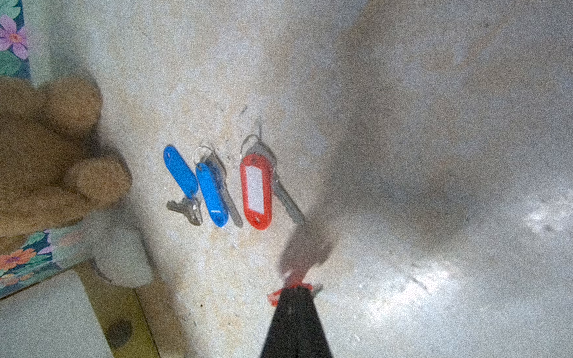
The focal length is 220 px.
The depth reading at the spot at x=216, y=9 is 130 mm.
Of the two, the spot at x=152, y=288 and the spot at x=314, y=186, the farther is the spot at x=152, y=288.
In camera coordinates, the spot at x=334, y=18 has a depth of 96 mm.
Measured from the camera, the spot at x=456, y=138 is 83 mm away.
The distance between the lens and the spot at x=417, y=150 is 91 mm.
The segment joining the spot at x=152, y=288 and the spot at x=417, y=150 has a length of 333 mm.
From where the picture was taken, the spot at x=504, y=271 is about 85 mm away.
